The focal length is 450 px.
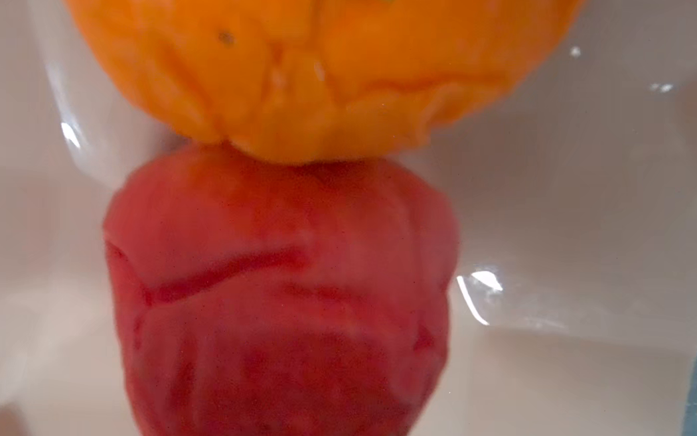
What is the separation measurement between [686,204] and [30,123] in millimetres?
147

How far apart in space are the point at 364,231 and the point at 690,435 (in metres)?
0.347

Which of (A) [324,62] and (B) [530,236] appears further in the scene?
(B) [530,236]

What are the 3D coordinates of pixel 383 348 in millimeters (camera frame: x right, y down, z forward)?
(5, 19, 68)

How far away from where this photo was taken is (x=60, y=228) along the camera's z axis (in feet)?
0.331

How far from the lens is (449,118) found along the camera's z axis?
66 mm

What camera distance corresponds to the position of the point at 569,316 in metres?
0.128

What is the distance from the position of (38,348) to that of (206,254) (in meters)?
0.077

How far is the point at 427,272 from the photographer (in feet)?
0.247

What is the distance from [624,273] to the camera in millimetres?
121

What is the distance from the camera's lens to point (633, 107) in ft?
0.373

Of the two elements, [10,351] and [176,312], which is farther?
[10,351]

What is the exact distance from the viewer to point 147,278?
0.067 metres

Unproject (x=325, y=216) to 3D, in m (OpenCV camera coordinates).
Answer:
(-0.004, 0.000, 0.067)

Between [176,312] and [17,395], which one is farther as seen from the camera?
[17,395]

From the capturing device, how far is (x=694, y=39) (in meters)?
0.105

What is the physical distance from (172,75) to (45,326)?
8.6cm

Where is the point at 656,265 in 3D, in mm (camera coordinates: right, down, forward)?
(74, 12, 118)

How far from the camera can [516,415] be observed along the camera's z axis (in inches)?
5.17

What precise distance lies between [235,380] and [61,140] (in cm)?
6.7

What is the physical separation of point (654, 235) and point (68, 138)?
13.8 cm
